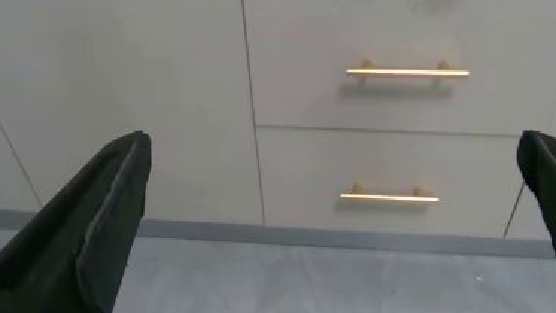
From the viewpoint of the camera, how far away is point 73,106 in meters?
0.67

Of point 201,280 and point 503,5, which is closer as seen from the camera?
point 503,5

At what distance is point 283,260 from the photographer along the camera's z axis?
0.84 metres

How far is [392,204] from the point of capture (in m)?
0.72

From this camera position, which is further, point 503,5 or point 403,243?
point 403,243

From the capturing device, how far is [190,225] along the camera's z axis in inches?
34.07

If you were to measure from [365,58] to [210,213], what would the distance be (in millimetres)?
361

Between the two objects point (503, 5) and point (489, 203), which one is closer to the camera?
point (503, 5)

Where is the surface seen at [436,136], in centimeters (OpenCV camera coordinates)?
(20.8, -2.6, 63.2)

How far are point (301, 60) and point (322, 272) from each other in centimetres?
39.7

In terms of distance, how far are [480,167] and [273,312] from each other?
39.1 centimetres

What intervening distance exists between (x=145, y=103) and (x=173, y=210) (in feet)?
0.68

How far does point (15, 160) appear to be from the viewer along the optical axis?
0.75m

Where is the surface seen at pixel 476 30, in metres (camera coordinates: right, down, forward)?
(0.222, -0.141, 0.533)

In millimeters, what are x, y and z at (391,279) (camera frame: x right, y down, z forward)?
(190, 208, 809)

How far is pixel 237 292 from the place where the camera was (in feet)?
2.65

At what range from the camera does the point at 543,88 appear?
570 mm

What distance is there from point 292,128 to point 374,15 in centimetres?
18.7

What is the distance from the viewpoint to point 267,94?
0.62m

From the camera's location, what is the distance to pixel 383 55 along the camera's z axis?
0.57 metres

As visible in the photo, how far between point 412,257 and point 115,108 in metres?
0.54
